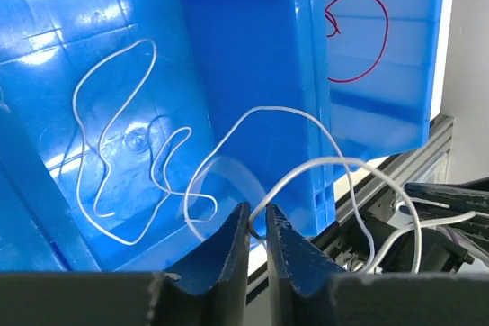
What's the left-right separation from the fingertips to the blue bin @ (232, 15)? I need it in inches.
left 0.6 in
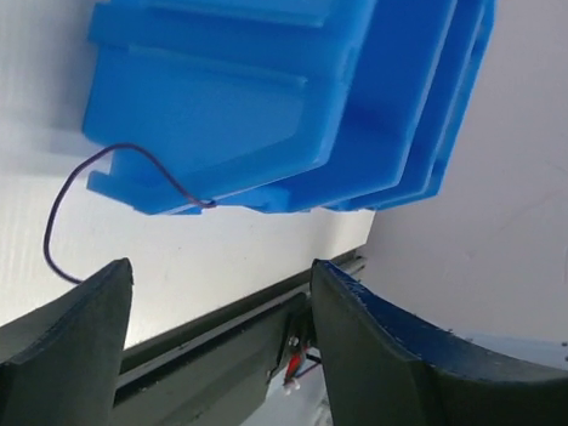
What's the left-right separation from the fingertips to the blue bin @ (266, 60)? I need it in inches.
right 0.6 in
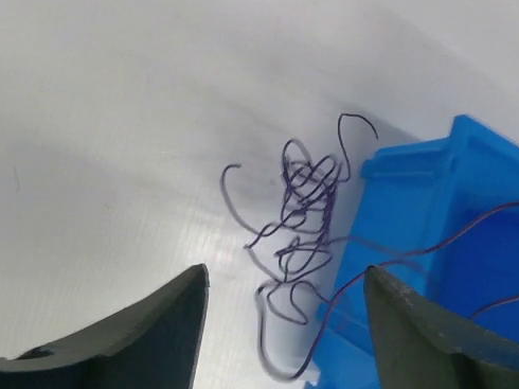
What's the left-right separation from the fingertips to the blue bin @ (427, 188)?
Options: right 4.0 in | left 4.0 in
right 4.0 in
